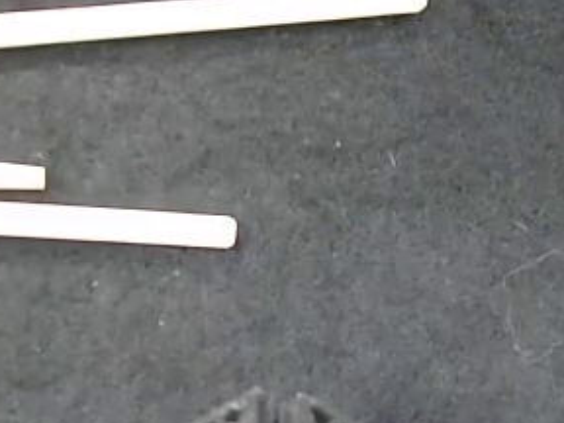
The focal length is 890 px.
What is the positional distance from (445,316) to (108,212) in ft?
0.212

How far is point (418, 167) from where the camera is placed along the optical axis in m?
0.174

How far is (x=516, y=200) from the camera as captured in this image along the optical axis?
174 millimetres

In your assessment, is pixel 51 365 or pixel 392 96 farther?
pixel 392 96

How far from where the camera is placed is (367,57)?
180 mm

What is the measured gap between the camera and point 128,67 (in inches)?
6.82

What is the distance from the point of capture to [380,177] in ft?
0.565

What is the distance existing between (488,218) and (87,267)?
0.250ft

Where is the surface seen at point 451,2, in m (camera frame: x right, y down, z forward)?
(0.035, -0.043, 0.187)

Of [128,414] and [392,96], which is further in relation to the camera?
[392,96]

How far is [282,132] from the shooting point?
173 mm

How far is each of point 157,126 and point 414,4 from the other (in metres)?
0.059

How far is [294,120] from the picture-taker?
6.84 inches

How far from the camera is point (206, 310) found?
6.29 inches

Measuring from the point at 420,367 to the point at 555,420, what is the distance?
2.7 centimetres

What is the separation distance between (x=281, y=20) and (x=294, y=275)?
5.2 cm

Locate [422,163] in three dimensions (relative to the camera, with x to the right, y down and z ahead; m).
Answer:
(0.027, -0.009, 0.174)

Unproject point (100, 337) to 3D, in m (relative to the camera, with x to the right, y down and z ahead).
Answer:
(-0.032, 0.022, 0.156)

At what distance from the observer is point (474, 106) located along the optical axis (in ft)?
0.590

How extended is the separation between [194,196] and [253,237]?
13mm
